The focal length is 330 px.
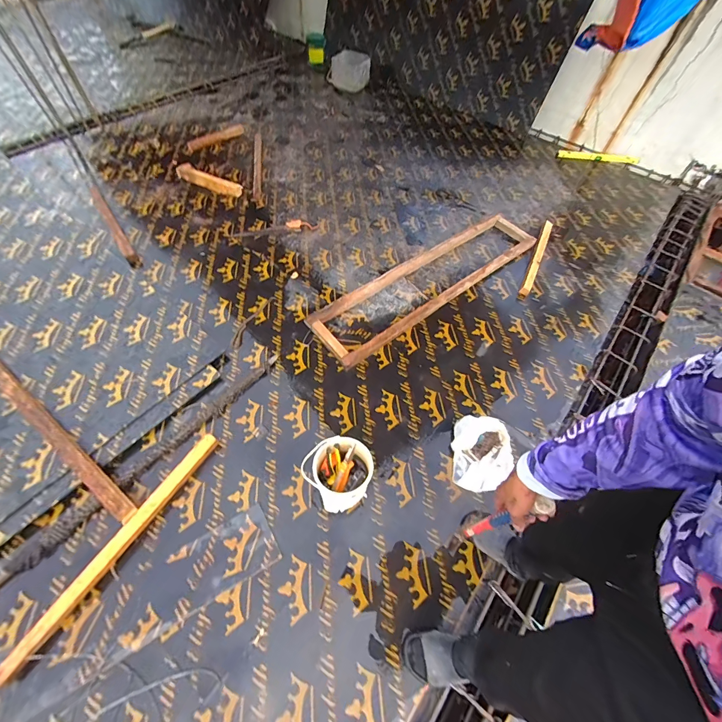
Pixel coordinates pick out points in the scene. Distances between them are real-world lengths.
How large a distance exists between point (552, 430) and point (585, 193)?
1.891 m

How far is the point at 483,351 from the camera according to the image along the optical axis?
4.985 ft

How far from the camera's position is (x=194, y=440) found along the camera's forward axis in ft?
4.043

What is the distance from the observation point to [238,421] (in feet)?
4.184

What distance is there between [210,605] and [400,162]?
274.7 centimetres

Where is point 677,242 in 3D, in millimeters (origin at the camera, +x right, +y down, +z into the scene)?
(1990, -743, 2102)

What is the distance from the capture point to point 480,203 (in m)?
2.183

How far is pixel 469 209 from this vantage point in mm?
2145

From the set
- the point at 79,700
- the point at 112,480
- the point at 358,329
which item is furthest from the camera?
the point at 358,329

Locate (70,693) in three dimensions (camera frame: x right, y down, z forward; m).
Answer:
(-0.735, 0.844, 0.848)

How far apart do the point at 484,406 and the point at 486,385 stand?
0.342 ft

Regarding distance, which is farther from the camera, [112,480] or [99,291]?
[99,291]

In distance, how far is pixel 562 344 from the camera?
5.120 feet

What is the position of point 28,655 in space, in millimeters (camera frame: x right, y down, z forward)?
(-854, 758, 859)

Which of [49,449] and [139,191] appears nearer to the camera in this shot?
[49,449]

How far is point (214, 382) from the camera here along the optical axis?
1353 millimetres

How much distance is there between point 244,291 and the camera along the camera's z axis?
1.636 meters

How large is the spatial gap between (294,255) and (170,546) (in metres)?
1.403

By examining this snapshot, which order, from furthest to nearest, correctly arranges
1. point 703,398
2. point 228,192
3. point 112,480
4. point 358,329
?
point 228,192 → point 358,329 → point 112,480 → point 703,398

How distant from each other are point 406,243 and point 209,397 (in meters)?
1.342

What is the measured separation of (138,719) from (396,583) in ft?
2.405

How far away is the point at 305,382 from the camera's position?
1380 millimetres

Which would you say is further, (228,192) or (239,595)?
(228,192)
